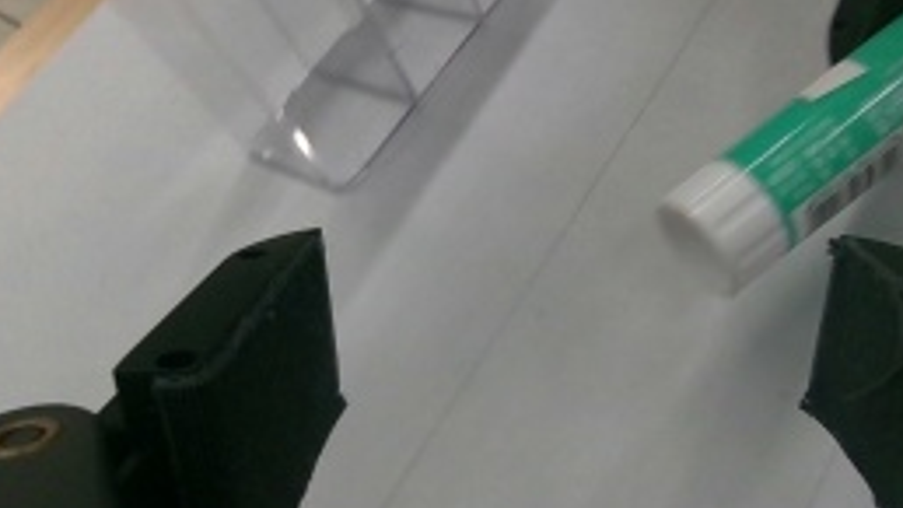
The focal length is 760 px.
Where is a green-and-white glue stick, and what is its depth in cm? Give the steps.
Position in the image: (810, 159)
Edges: (833, 71), (902, 159)
Size in the image = sqrt((902 - 833)**2 + (159 - 71)**2) = 112 px
Physical size ~ 2.2 cm
Distance from the camera = focal length * physical size / size in the image = 760 * 2.2 / 112 = 14.9 cm
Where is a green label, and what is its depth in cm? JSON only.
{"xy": [852, 127], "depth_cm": 14.7}
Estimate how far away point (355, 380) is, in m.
0.218
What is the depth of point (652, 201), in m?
0.216
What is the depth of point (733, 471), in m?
0.174
